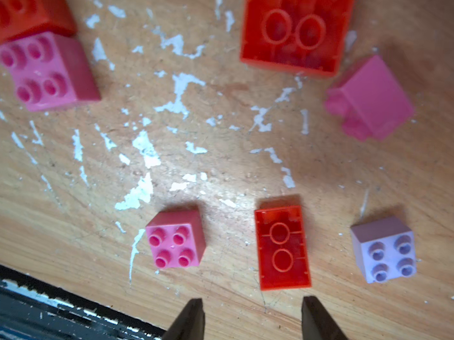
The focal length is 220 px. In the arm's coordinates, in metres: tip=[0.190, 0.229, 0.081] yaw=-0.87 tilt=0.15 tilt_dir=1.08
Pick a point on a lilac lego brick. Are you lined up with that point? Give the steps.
Lilac lego brick: at (384, 250)
Where the gripper would land: (258, 241)
Error right in the image ≈ 0.080 m
Error up in the image ≈ -0.002 m
Image right, in the arm's axes = (cos(yaw), sin(yaw)) = (cos(-0.87), sin(-0.87)) = (0.645, -0.764)
Image up, in the arm's axes = (-sin(yaw), cos(yaw)) = (0.764, 0.645)
Move = error right × image right + error up × image up = 0.080 × (0.645, -0.764) + (-0.002) × (0.764, 0.645) = (0.050, -0.062) m
New position = tip + move = (0.190, 0.229) + (0.050, -0.062) = (0.240, 0.167) m
Distance to move = √(0.050² + (-0.062)²) = 0.080 m
Lined up (within 0.02 m)? 0.080 ≥ 0.02, so no
